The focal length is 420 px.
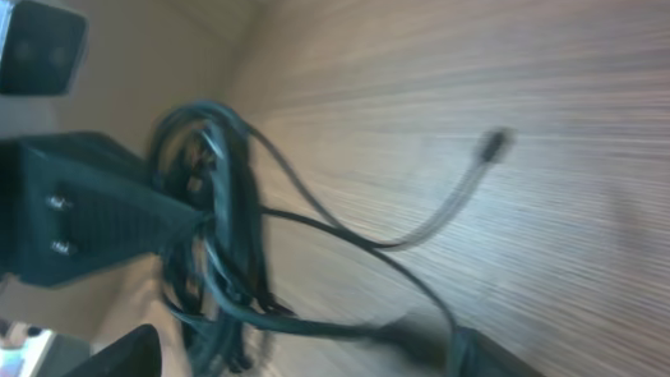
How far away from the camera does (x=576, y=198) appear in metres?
0.241

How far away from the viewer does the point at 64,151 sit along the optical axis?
0.171 metres

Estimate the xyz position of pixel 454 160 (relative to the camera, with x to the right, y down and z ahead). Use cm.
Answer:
(8.9, -2.1, 31.7)

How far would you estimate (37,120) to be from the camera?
7.55 inches

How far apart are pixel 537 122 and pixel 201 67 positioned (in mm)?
717

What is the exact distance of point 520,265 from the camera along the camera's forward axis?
248 mm

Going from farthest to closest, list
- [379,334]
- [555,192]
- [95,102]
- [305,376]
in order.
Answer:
[95,102]
[305,376]
[379,334]
[555,192]

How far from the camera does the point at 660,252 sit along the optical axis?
20.3cm

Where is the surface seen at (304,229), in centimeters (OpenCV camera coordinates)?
(-3.2, 4.2, 42.0)

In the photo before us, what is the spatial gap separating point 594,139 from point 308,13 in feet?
1.693

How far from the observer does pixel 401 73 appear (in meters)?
0.412

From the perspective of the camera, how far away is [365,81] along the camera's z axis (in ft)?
1.485

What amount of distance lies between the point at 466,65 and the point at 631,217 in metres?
0.181

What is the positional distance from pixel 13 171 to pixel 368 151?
287 mm

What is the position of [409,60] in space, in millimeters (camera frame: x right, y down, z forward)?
(72, -125, 412)

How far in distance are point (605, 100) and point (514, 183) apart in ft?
0.225

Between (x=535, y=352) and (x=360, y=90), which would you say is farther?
(x=360, y=90)

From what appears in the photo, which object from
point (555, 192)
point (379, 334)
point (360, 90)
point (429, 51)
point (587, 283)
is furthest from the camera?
point (360, 90)

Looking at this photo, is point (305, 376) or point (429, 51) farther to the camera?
point (429, 51)

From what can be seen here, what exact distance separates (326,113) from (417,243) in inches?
9.06

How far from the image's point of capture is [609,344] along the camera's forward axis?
202 millimetres

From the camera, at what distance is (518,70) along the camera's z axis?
30.9 centimetres

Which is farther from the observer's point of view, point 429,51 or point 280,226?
point 280,226
